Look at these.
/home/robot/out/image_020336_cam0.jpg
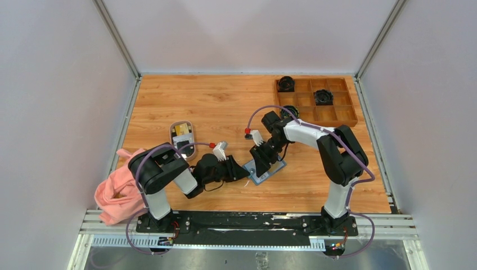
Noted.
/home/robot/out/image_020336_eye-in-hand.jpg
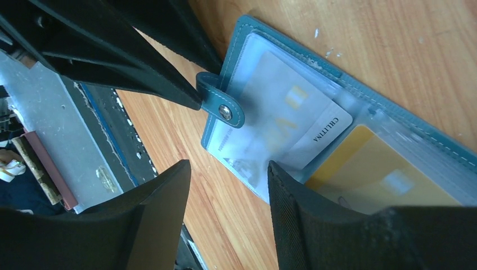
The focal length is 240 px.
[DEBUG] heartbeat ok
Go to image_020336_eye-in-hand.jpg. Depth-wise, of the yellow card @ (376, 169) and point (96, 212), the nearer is point (96, 212).
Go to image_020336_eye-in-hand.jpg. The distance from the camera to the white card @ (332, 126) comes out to 112 mm.
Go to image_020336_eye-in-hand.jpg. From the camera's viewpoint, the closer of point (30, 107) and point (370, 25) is point (370, 25).
